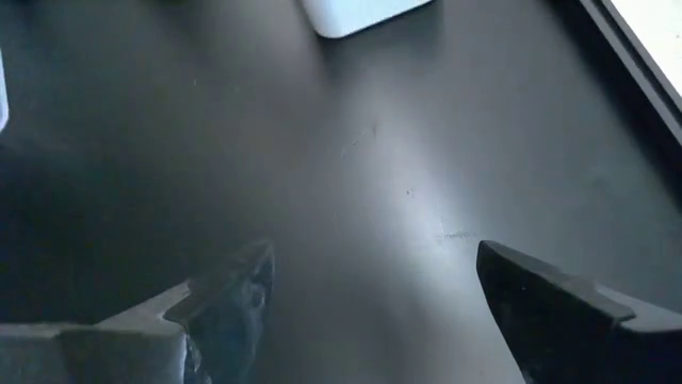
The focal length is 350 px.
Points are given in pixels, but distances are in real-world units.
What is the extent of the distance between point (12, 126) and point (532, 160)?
48.1cm

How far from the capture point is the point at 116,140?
12.52 inches

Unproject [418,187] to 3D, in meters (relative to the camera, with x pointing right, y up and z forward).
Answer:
(0.056, 0.005, 0.267)

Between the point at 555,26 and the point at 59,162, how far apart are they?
45.9 centimetres

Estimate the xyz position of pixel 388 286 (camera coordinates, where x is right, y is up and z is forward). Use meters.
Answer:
(0.031, -0.067, 0.252)

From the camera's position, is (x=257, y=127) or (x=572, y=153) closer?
(x=572, y=153)

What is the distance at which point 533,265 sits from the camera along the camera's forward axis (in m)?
0.09

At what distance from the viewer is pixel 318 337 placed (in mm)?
250

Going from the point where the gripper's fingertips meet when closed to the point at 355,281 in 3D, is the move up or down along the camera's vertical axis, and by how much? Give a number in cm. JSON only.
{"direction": "down", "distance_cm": 4.6}

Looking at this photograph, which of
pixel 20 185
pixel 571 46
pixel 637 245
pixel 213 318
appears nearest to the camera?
pixel 213 318

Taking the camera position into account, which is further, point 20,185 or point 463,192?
point 20,185

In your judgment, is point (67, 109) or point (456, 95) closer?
point (456, 95)

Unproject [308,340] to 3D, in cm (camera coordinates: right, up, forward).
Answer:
(-2.7, -10.7, 25.1)

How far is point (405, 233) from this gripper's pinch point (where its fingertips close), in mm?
155

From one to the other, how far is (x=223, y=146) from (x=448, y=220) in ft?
0.65

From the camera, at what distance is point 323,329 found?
0.825 feet

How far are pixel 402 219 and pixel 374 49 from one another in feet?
0.50

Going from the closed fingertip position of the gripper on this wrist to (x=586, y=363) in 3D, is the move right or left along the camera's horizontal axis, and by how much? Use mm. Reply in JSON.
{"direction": "right", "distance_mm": 35}

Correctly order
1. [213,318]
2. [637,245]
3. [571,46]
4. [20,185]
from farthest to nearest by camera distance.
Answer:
[20,185], [571,46], [637,245], [213,318]

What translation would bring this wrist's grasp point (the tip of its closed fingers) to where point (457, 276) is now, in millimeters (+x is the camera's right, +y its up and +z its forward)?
(70, -41, 138)

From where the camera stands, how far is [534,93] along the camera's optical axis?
0.896 feet

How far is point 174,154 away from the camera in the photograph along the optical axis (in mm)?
306

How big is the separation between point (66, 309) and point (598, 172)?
432mm

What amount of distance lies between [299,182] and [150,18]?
245 mm

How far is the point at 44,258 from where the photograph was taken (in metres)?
0.30

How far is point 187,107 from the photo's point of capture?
316 mm

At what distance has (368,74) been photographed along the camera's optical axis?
29.9 cm
